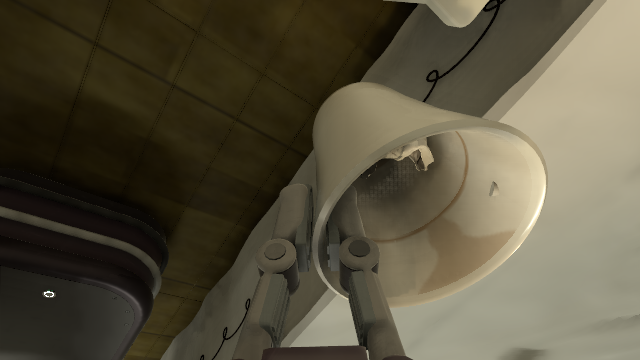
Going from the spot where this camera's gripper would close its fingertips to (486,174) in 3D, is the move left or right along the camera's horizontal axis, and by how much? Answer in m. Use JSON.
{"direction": "right", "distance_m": 0.071}

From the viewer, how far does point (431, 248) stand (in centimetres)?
14.3

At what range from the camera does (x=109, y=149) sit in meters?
0.712

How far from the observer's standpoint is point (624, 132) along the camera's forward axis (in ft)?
0.920

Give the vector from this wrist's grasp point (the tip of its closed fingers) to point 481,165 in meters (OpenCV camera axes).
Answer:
(0.069, -0.020, 0.006)

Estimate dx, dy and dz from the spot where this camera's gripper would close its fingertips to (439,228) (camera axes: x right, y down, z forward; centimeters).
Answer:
(5.9, 1.0, 2.6)

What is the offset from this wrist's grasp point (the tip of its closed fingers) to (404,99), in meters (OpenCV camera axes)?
(0.036, -0.048, 0.005)

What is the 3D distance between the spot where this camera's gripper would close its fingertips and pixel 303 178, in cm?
51.5

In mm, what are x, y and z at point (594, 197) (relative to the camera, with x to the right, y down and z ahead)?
(308, 20, 332)

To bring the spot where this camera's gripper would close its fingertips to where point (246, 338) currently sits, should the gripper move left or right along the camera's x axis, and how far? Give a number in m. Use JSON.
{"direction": "left", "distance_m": 0.018}

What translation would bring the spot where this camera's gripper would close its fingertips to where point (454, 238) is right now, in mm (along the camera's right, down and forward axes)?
(64, 14, 20)

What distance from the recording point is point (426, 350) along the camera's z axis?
1.458 feet

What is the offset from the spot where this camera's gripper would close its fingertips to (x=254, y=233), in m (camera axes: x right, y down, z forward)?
(-0.158, 0.116, 0.599)

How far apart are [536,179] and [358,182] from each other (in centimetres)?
9.7

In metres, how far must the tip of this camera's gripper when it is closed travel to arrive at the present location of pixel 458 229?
0.069

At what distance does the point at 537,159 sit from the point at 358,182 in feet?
0.330

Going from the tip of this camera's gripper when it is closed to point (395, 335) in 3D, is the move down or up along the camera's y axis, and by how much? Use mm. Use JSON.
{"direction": "down", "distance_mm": 25}

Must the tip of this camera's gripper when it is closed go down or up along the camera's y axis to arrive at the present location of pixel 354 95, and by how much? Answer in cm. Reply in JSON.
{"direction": "up", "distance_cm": 5.6}

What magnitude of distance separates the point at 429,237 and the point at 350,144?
2.90 inches

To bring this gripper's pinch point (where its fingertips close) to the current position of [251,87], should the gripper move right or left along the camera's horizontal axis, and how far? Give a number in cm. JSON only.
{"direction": "left", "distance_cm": 16.2}
